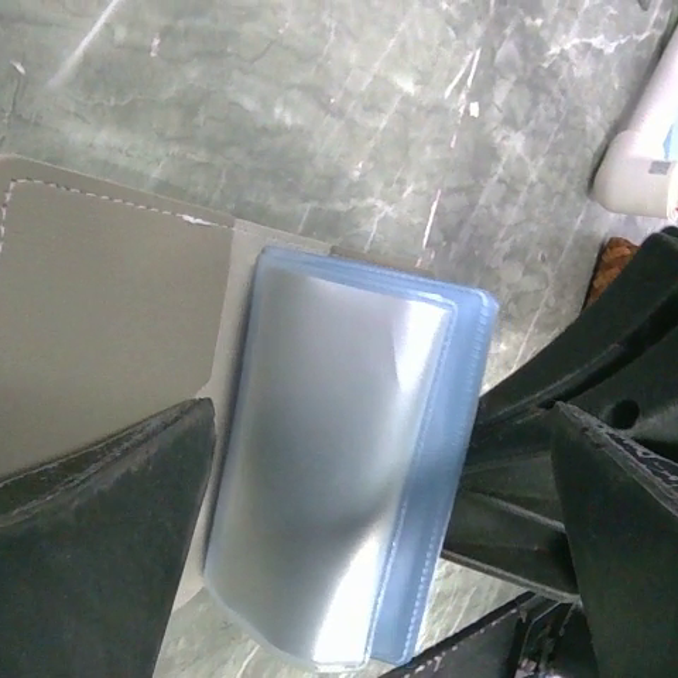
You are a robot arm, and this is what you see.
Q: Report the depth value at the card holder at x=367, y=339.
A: ~14.4 cm
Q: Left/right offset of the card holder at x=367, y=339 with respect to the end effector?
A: Left by 0.3 cm
